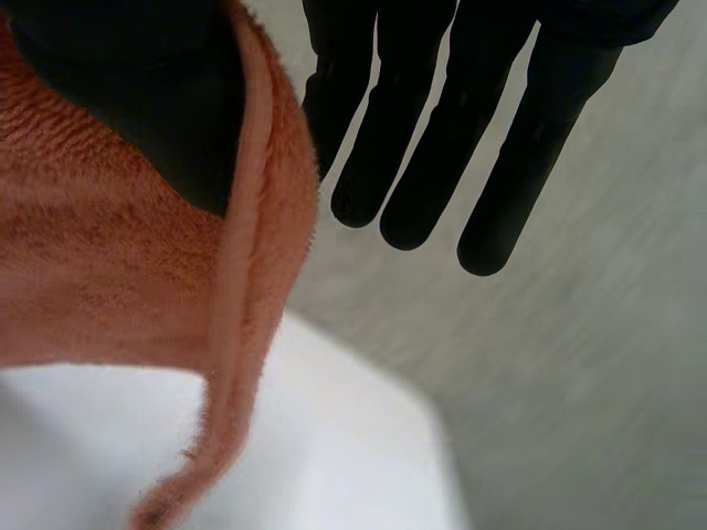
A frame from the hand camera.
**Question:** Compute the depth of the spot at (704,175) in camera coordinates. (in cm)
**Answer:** 58.9 cm.

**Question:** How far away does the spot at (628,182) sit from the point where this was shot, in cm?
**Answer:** Somewhere near 59.8 cm.

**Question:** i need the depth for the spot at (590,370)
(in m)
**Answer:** Around 0.664 m.

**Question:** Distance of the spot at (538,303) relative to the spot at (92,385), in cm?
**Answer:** roughly 57.3 cm

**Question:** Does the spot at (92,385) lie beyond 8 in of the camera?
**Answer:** yes

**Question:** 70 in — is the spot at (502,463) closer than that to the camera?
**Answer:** yes

